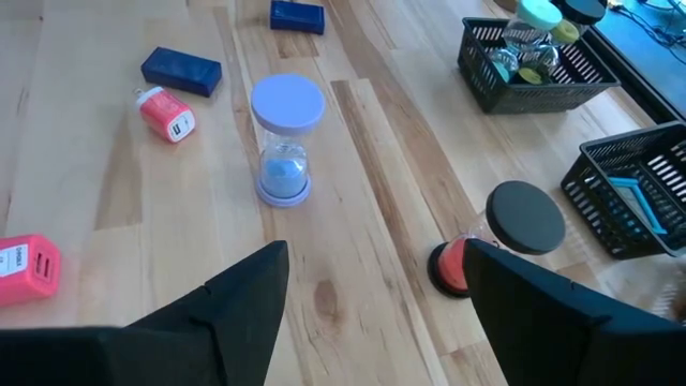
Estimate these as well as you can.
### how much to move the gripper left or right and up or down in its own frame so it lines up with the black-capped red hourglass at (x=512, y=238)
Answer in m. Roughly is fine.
right 0.08 m / down 0.03 m

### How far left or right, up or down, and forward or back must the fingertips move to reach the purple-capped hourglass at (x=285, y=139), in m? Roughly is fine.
left 0.05 m / up 0.01 m / forward 0.13 m

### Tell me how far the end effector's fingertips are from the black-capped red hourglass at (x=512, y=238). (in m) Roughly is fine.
around 0.11 m

